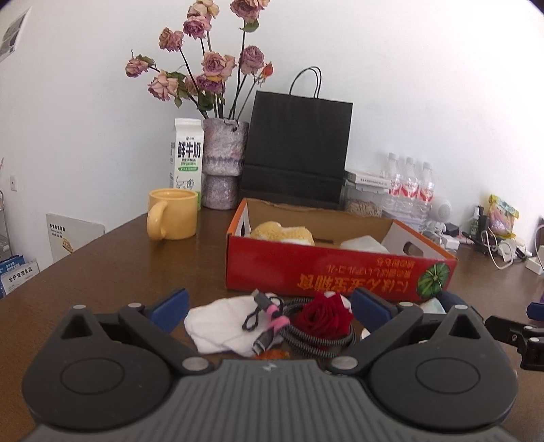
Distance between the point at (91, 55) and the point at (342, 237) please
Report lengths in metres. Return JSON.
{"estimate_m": 1.143}

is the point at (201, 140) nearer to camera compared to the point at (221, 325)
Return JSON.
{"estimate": false}

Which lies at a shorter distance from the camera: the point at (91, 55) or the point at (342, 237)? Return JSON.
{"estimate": "point at (342, 237)"}

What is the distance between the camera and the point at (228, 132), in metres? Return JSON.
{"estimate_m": 0.602}

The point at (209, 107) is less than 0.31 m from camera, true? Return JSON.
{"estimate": false}

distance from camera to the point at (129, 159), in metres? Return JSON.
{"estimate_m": 0.765}

